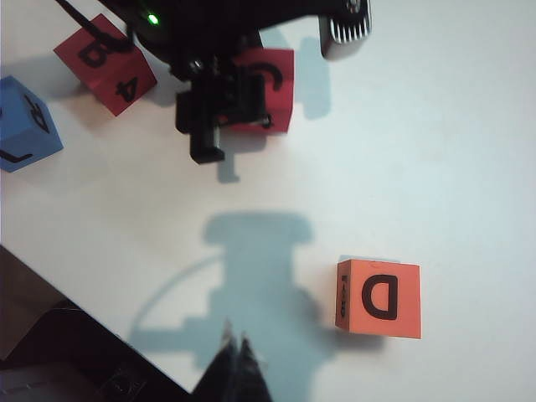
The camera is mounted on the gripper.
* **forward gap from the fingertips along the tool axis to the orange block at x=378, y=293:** 14 cm
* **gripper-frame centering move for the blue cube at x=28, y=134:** left by 19 cm; down by 3 cm
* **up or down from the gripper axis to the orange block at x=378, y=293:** down
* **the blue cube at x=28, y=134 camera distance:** 30 cm
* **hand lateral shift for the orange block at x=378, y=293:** right by 8 cm
